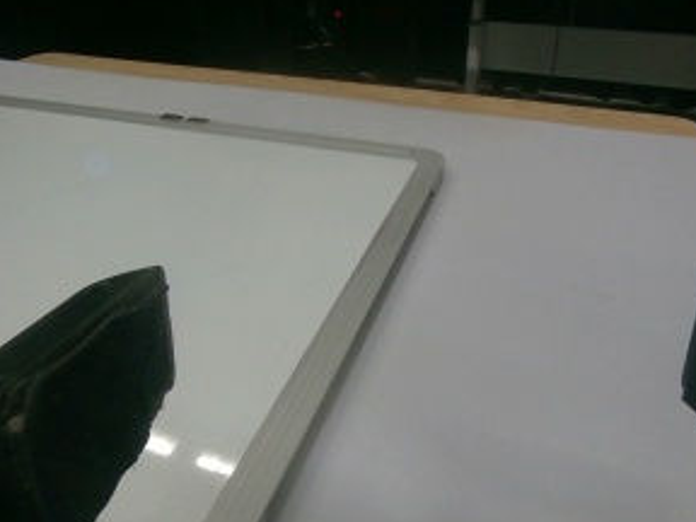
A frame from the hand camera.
**Using depth, how far is the surface at [332, 151] from the surface at [602, 71]? I need it in m. Return JSON.**
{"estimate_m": 1.50}

**Using depth, how far is the surface at [138, 383] from the surface at [455, 22]? I need it in m. Return JSON.**
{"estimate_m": 2.07}

**Using depth, how far is the surface at [404, 73] from the surface at [511, 56]? I need it in m. Return JSON.**
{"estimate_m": 0.52}

**Okay, how far behind the surface at [332, 151] does the surface at [511, 56] sit? I need it in m. Return JSON.**
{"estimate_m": 1.26}

**i need the depth for the surface at [404, 73]
I need it in m. Return JSON.**
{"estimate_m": 2.06}

**I'd like to know which is nearer the camera: the surface at [138, 383] or the surface at [602, 71]. Return JSON.**
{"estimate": "surface at [138, 383]"}

**How far off is the surface at [622, 1] from whoever took this picture? I need it in m. Return JSON.**
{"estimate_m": 1.62}

